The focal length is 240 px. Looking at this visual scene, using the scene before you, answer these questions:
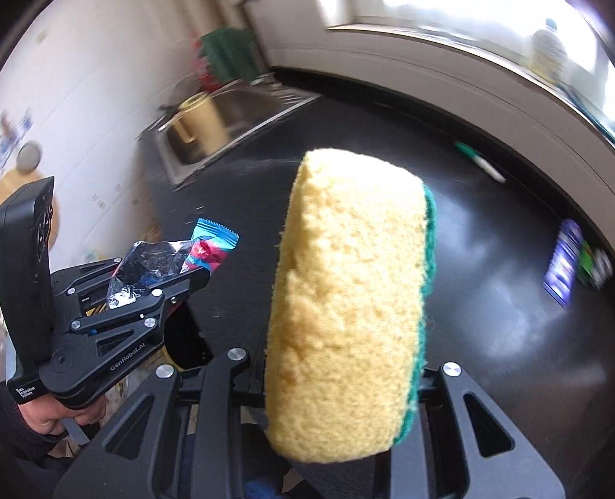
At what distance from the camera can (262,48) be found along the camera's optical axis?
584 mm

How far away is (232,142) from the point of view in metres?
0.440

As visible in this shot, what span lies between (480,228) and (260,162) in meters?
0.361

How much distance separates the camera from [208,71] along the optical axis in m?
0.644

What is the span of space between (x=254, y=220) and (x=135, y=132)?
905 millimetres

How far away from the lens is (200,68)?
25.11 inches

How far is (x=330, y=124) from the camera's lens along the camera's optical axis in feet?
1.367

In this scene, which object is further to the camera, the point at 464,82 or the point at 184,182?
the point at 184,182

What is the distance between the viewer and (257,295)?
0.895ft

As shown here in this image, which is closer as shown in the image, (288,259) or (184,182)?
(288,259)

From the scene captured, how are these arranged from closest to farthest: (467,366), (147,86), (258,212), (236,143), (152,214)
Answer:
1. (467,366)
2. (258,212)
3. (236,143)
4. (147,86)
5. (152,214)

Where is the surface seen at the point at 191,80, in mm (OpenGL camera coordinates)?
(-492, 719, -731)

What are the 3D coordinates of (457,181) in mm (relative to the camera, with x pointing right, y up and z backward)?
(222, 102, -294)

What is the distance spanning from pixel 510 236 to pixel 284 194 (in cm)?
33.1

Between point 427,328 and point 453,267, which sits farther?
point 453,267

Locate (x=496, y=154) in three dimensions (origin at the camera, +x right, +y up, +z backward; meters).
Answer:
(0.313, 0.159, -0.279)

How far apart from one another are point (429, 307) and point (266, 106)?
0.618 metres

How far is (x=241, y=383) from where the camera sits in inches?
2.79

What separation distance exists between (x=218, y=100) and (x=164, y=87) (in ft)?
1.057

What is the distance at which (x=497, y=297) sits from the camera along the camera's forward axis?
20.7 cm

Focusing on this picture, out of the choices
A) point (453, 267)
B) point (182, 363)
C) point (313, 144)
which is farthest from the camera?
point (182, 363)

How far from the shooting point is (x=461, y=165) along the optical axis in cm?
30.6

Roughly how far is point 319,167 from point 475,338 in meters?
0.248
